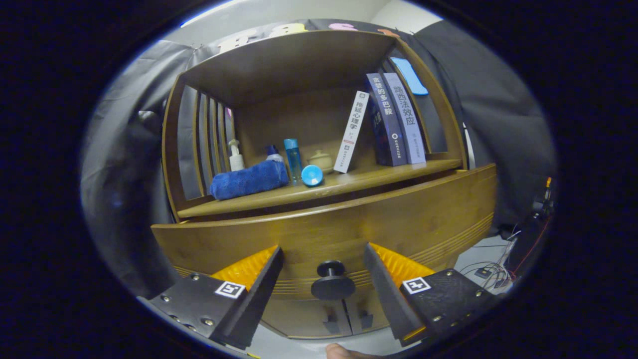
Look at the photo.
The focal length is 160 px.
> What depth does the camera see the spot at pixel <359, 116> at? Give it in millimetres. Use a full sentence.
The spot at pixel <359, 116> lies at roughly 363 millimetres from the camera.
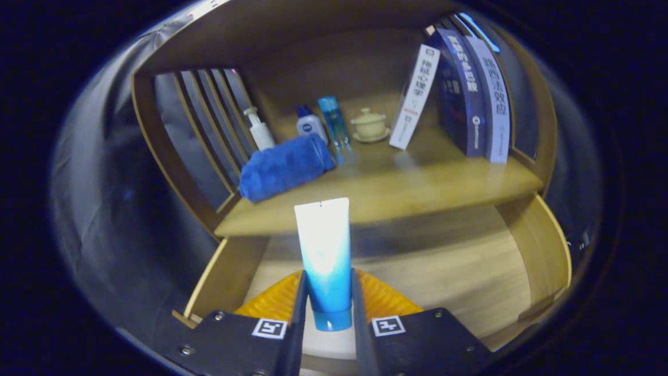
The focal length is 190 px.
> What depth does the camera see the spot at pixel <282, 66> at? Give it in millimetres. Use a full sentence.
The spot at pixel <282, 66> lies at roughly 381 millimetres from the camera.
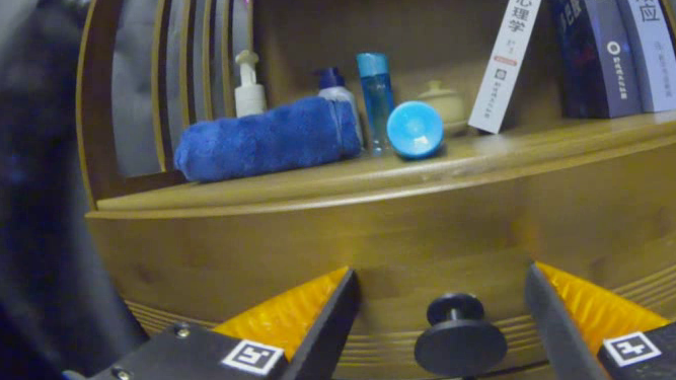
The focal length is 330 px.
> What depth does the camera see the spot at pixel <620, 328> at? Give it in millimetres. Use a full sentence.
The spot at pixel <620, 328> lies at roughly 68 millimetres from the camera.
